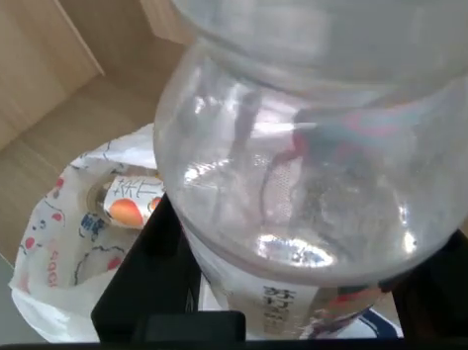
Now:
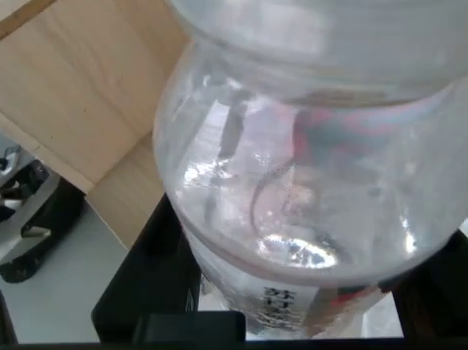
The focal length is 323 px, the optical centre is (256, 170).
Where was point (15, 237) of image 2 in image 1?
out of view
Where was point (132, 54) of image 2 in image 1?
[8, 46]
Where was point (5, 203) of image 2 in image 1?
out of view
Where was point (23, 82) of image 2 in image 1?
out of view
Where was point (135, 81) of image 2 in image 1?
[12, 74]
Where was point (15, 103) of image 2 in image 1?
out of view
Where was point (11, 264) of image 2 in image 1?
out of view
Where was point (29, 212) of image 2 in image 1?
out of view
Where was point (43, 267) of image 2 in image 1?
out of view
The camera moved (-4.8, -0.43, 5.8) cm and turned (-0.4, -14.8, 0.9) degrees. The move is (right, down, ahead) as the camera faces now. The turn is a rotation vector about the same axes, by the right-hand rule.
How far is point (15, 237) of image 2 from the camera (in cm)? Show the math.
In image 1: out of view, so can't triangulate
Estimated depth ≈ 125.6 cm
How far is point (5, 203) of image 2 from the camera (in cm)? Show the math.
In image 1: out of view, so can't triangulate
Estimated depth ≈ 134.7 cm
